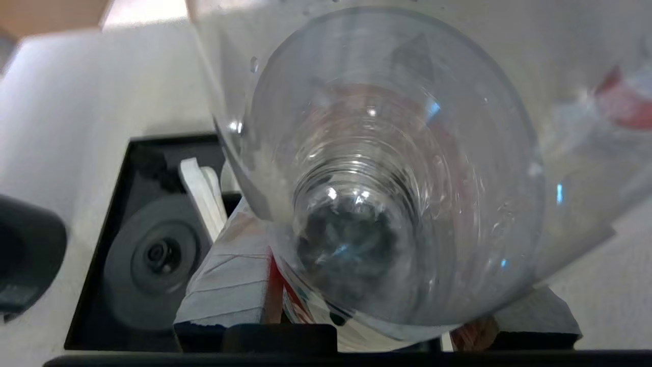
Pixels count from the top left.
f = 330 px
[request] I want to know how far the point at (614,334) is from the camera.
[reply] Looks like 26.3 centimeters.
[request] how far behind the point at (73,299), depth-wise, is the point at (26,101)?
[reply] The gap is 13.9 centimeters.
[request] Which is the closer of the two, the point at (116,207) or the point at (43,83)?
[reply] The point at (116,207) is nearer.
[request] In this picture, how far from the camera is the point at (70,321)?
[reply] 33.2 centimeters from the camera.
[request] How far back from the lens is the point at (84,107)?
[reply] 45.4 centimeters.
